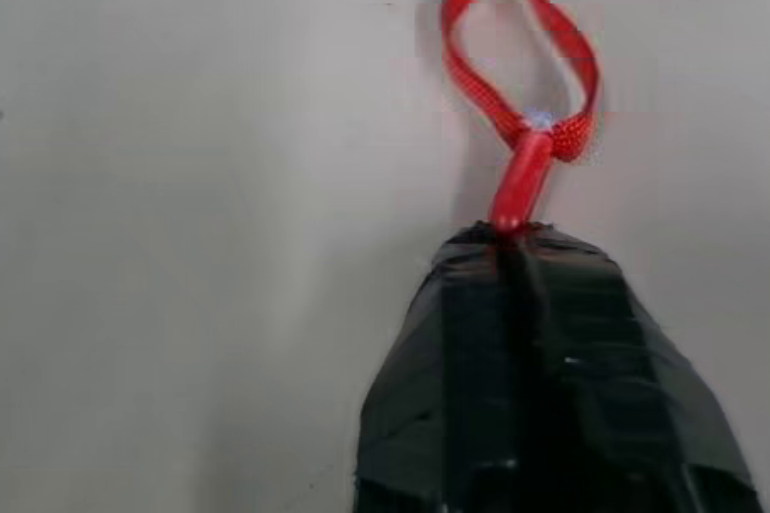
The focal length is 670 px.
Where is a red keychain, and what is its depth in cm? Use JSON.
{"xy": [533, 143], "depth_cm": 10.3}
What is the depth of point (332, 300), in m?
0.099
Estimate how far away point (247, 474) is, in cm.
8.7
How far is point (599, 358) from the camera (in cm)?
6.3
